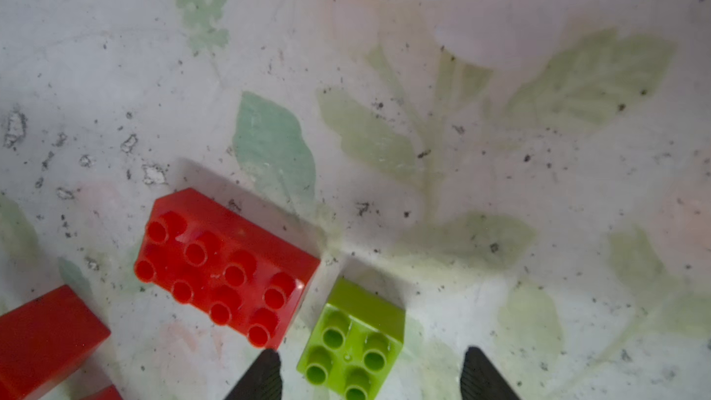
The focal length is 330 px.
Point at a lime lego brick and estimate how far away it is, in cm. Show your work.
Location: (355, 344)
Edge pixels: (316, 325), (392, 365)
Apparent size = √((392 − 316)² + (365 − 325)²) = 86 px
True size ≈ 3.1 cm
Depth = focal length × true size ÷ apparent size = 330 × 3.1 ÷ 86 = 11.9 cm
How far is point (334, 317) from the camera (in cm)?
12.2
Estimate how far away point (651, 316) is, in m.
0.122
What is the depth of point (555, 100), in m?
0.114
